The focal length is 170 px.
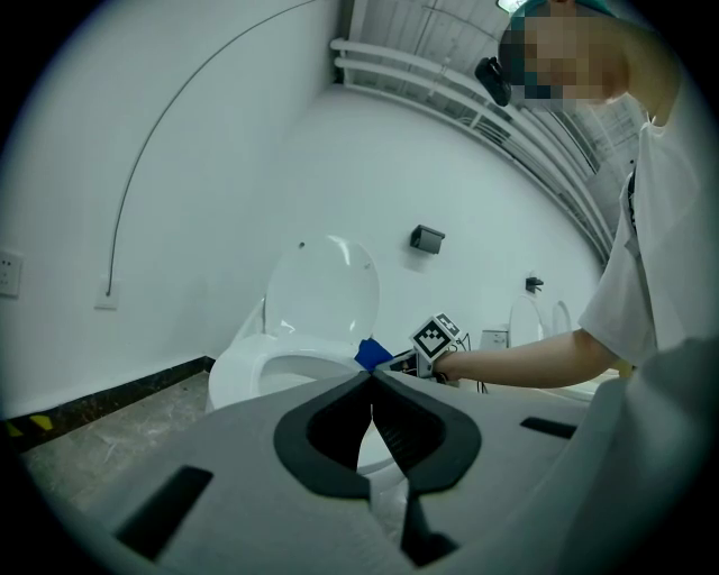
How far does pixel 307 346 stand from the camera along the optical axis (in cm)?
43.7

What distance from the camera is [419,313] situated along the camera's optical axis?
945mm

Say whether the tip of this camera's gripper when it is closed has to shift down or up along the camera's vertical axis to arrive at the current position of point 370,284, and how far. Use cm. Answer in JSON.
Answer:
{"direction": "up", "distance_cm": 6.1}

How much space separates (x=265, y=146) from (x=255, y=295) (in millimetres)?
926

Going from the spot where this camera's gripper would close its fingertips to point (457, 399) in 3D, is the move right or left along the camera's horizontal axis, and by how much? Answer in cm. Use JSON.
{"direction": "right", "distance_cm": 3.6}

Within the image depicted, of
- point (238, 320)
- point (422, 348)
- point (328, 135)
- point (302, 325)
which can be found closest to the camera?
point (422, 348)

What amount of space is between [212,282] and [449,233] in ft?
4.80

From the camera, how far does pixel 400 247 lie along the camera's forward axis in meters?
0.96

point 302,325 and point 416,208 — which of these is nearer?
point 302,325

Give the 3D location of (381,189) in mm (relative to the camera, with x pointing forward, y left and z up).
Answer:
(984, -115, 619)

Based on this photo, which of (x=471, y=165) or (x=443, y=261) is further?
(x=471, y=165)

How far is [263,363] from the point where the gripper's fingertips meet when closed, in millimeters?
294

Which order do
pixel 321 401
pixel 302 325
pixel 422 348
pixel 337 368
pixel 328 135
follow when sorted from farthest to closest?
pixel 328 135, pixel 302 325, pixel 337 368, pixel 422 348, pixel 321 401

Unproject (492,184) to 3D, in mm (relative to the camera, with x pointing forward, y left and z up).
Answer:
(1183, -1176, 931)

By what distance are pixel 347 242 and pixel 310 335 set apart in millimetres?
354

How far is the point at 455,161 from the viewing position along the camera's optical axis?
3.715ft

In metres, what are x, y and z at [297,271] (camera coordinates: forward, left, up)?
(0.533, 0.216, 0.051)

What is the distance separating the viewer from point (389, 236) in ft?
3.15

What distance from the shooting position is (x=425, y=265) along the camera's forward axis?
38.50 inches

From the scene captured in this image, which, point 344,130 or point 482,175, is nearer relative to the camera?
point 344,130

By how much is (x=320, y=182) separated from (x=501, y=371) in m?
1.17

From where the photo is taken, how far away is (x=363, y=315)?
1.885 ft

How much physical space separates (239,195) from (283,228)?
0.33 m

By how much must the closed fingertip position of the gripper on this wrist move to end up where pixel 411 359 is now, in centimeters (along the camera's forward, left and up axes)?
(20.6, -8.9, -9.2)

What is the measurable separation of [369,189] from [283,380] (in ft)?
3.49

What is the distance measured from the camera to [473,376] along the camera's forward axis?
10.23 inches

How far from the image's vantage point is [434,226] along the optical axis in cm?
101.6
